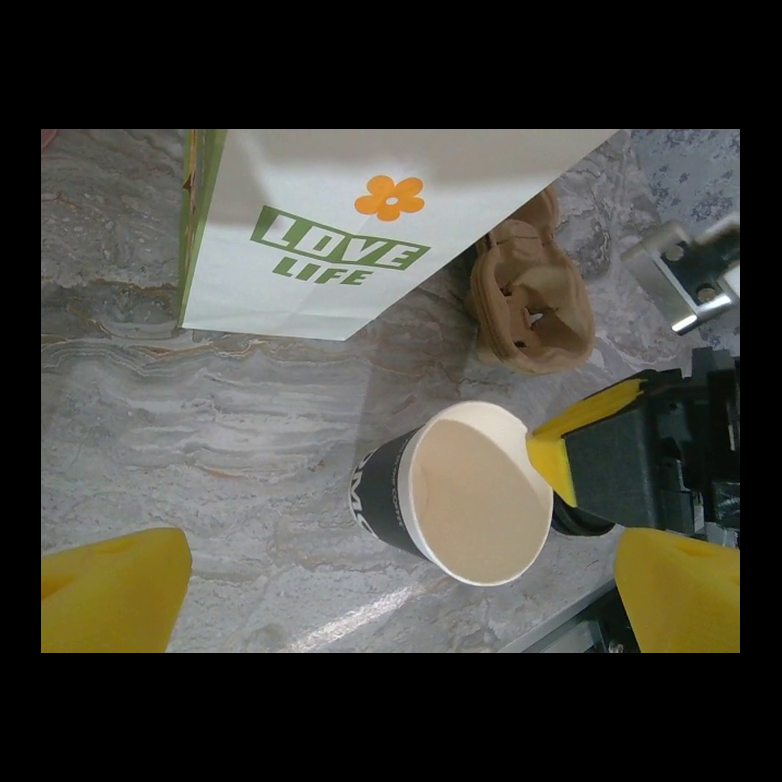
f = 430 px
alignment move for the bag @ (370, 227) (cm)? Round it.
1 to the left, 6 up

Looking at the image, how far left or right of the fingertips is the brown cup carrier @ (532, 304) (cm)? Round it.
12 to the right

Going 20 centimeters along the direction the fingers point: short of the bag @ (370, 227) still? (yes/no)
No.

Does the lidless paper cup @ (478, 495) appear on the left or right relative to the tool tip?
right

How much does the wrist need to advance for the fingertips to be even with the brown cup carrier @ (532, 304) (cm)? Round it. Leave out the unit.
31

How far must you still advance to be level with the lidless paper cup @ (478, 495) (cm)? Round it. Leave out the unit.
15

